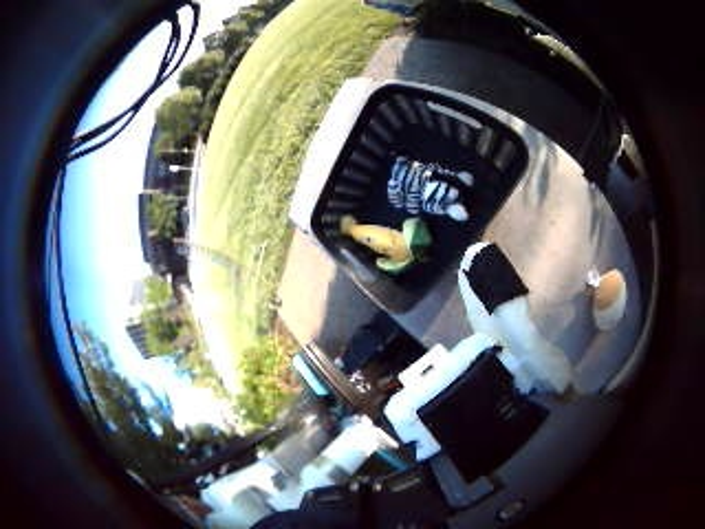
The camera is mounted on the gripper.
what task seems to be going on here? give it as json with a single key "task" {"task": "putting items into or taking them out of a container"}
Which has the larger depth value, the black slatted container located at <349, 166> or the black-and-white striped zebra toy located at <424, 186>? The black slatted container.
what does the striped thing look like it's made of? soft plush fabric
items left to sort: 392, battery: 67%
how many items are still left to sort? there are 392 items left to sort.
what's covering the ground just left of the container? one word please grass
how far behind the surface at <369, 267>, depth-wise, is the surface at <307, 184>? 194 millimetres.
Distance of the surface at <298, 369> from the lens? 458 millimetres.
